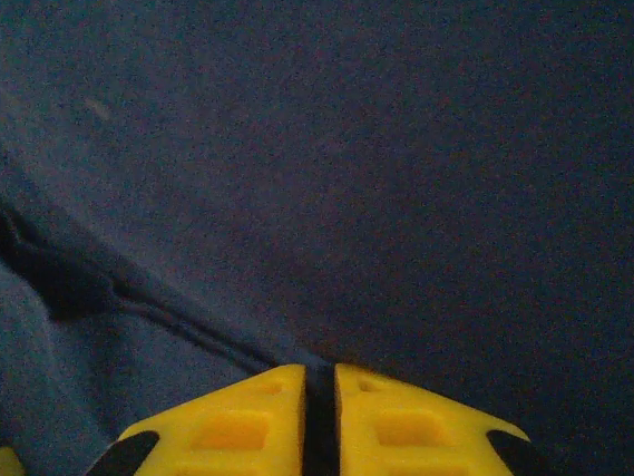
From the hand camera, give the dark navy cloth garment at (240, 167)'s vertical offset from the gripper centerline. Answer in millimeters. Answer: 37 up
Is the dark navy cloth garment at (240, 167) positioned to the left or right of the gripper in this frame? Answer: left
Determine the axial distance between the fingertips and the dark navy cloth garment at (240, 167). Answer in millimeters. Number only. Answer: 35
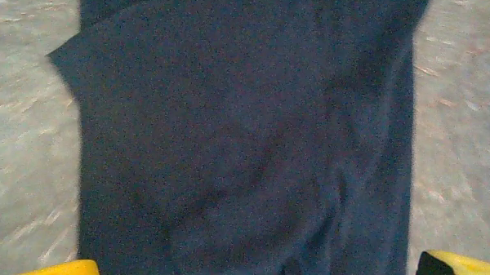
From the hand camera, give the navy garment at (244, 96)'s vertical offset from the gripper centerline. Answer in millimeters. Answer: 6 up
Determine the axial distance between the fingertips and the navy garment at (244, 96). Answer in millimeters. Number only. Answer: 150
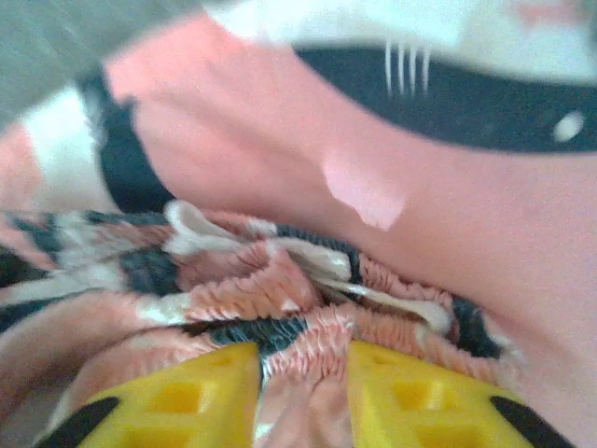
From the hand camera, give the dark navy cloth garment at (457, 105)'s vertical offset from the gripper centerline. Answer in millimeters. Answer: 60 up
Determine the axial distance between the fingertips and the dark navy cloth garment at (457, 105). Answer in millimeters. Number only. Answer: 18
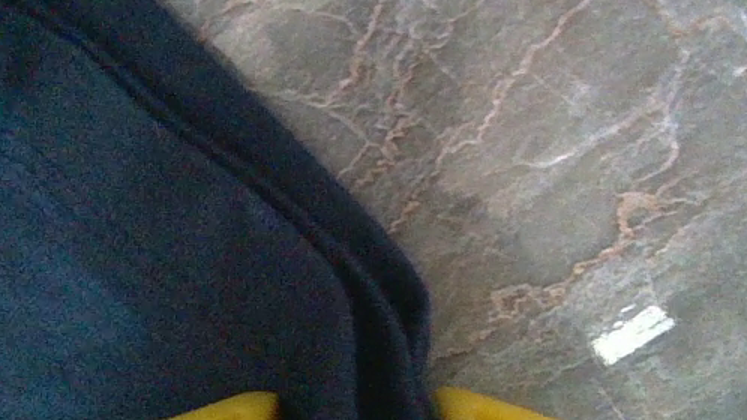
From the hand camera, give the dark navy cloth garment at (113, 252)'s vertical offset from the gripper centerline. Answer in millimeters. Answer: 28 up
